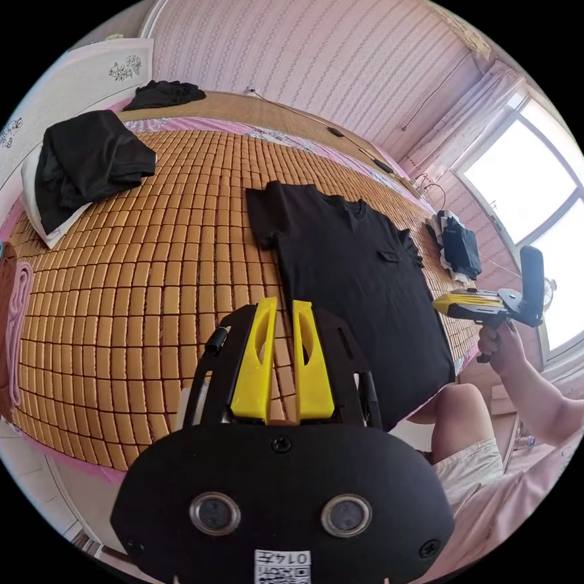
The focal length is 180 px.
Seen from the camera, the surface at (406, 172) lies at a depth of 61 inches.
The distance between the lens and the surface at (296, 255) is 13 inches.
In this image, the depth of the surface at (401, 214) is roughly 28 inches.
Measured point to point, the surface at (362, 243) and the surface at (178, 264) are 16 inches apart.
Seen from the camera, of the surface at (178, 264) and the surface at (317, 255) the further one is the surface at (317, 255).
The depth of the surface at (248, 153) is 18 inches.
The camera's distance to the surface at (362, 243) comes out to 18 inches.
